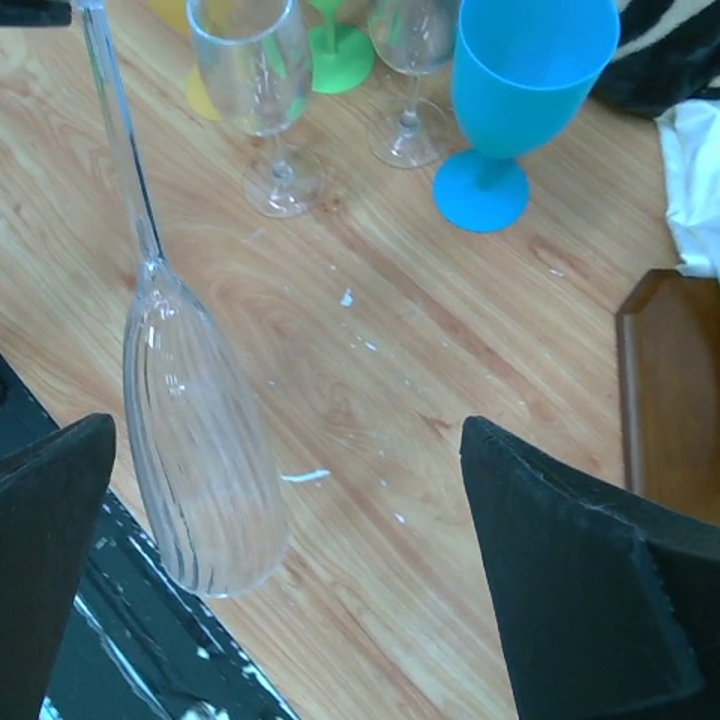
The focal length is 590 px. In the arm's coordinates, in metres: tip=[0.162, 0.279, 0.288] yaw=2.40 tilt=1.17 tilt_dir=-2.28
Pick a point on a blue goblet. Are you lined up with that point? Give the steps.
Blue goblet: pixel (530, 56)
Spot straight below the gripper: (334, 501)
Offset right in the picture ≈ 0.130 m
Offset up in the picture ≈ 0.259 m
Picture right, in the arm's axes = (cos(yaw), sin(yaw)) = (cos(2.40), sin(2.40)) = (-0.737, 0.675)
Picture up, in the arm's axes = (-sin(yaw), cos(yaw)) = (-0.675, -0.737)
Move = offset right × picture right + offset up × picture up = 0.130 × (-0.737, 0.675) + 0.259 × (-0.675, -0.737) = (-0.271, -0.103) m
New position = tip + move = (0.162, 0.279) + (-0.271, -0.103) = (-0.109, 0.176) m
Distance to move = √((-0.271)² + (-0.103)²) = 0.290 m
Lined up (within 0.02 m)? 0.290 ≥ 0.02, so no
